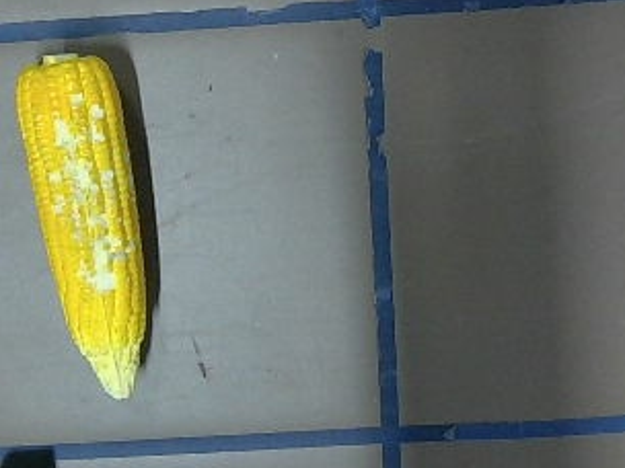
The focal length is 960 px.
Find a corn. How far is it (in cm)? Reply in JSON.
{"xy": [70, 118], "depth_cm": 45.8}
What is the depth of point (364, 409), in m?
0.53
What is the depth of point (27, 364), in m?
0.53
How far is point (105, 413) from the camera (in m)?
0.54
